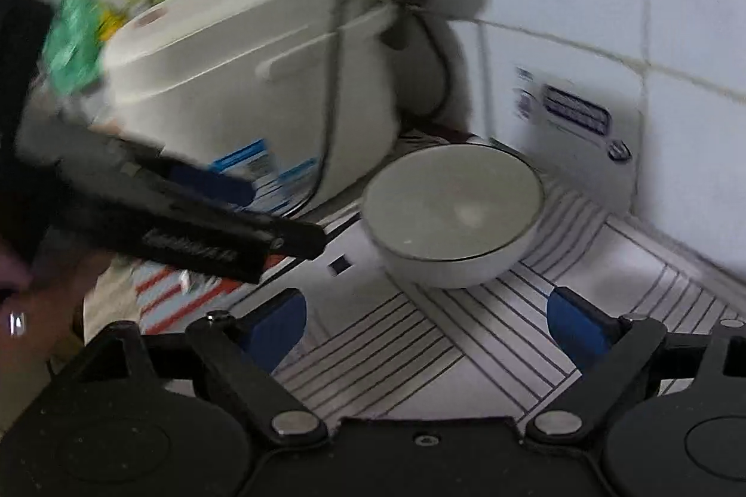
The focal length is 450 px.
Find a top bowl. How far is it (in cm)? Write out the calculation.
Position in the image: (450, 215)
Edge pixels: (361, 215), (539, 215)
Size in the image = 539 - 361 = 178 px
Actual size ≈ 11.3 cm
Depth = focal length × actual size / size in the image = 450 × 11.3 / 178 = 28.6 cm
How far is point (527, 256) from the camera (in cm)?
31.0
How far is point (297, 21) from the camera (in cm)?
30.0
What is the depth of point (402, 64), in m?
0.445
